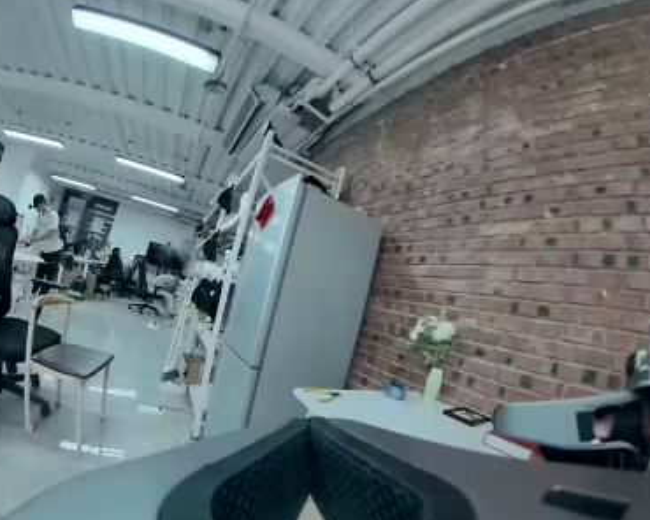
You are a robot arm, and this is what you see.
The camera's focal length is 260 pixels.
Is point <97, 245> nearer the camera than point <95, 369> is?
No
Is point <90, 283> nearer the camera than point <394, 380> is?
No
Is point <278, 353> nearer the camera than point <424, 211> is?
Yes
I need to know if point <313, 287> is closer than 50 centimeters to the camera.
No
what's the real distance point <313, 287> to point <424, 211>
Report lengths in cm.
66.9 centimeters
